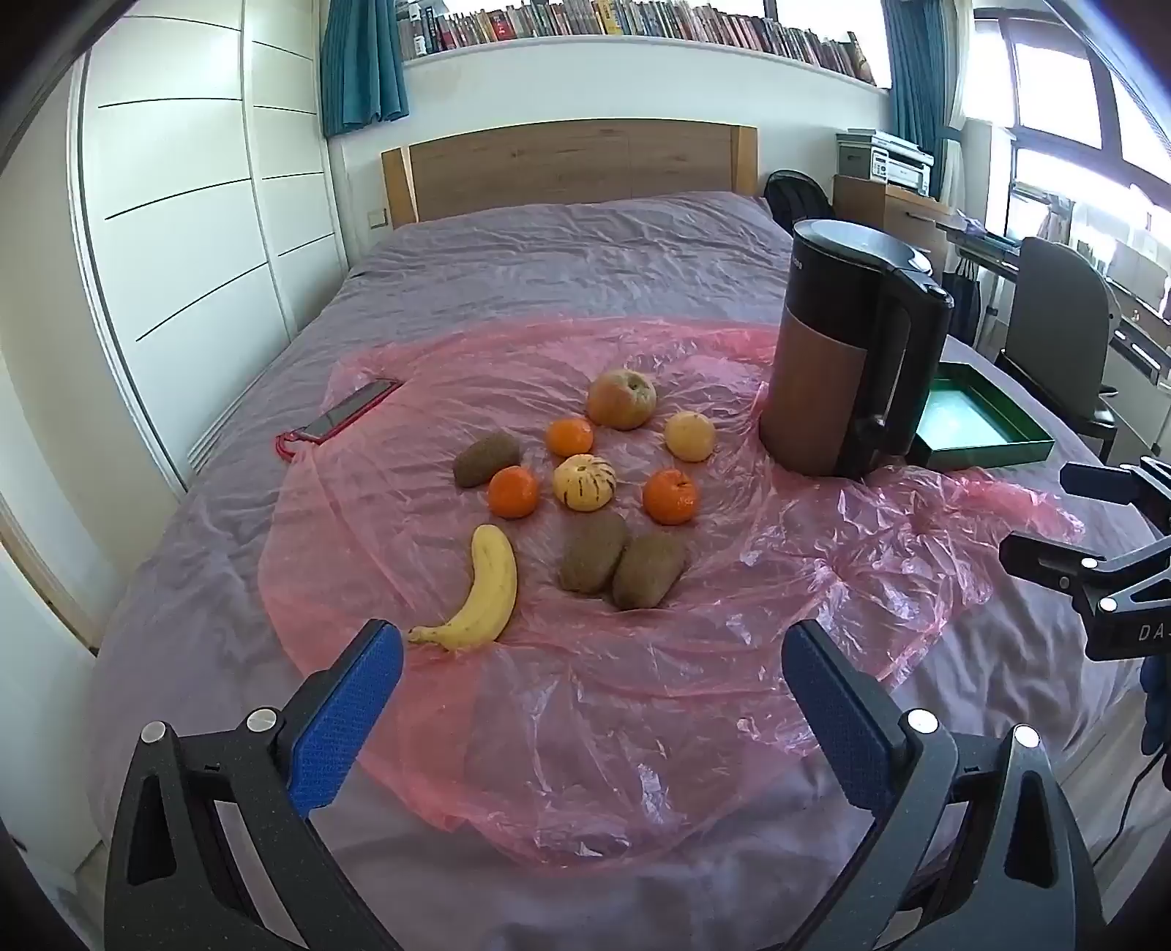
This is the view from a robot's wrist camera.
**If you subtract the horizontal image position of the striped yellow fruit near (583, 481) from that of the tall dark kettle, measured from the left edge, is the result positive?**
yes

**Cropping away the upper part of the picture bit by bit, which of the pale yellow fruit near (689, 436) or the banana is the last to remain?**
the banana

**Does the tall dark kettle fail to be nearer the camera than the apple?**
no

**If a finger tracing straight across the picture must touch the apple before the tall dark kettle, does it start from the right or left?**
left

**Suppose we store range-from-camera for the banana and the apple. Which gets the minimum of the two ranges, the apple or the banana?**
the banana

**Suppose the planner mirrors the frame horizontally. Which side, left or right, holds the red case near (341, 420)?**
right

